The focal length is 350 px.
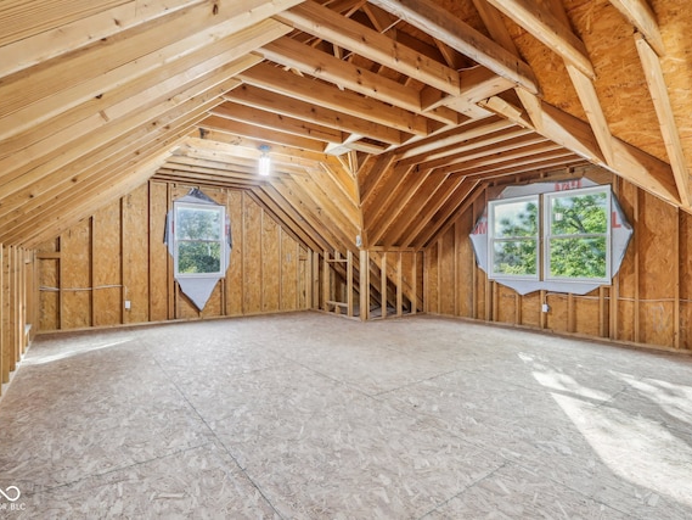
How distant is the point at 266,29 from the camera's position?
1865 mm

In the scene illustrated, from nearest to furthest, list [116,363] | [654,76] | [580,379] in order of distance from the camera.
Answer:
[654,76] → [580,379] → [116,363]

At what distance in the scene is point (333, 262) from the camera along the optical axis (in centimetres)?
735

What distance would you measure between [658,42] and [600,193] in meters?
3.35

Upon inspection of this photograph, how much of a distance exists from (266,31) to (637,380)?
405cm

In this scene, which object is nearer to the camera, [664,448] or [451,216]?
[664,448]

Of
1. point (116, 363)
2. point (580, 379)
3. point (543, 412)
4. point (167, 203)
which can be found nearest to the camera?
point (543, 412)

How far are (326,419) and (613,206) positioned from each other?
464cm

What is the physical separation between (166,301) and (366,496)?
5.73m

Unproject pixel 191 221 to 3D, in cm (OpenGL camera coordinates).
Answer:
(-282, 72, -658)

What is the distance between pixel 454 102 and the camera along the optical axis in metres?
2.91

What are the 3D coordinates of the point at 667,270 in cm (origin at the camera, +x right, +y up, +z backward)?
(399, -13, -423)

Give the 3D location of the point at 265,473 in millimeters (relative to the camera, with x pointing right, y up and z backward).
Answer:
(-411, -1098, -1837)

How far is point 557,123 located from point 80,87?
9.97ft

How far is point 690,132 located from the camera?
7.53 ft

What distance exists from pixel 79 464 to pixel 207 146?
10.3 feet

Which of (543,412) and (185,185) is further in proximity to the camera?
(185,185)

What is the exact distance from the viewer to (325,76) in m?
2.49

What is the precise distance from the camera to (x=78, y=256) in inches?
223

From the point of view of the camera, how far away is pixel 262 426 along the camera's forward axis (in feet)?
7.67

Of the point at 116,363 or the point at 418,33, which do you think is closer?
the point at 418,33

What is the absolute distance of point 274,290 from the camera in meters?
7.42

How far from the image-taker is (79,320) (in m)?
5.71
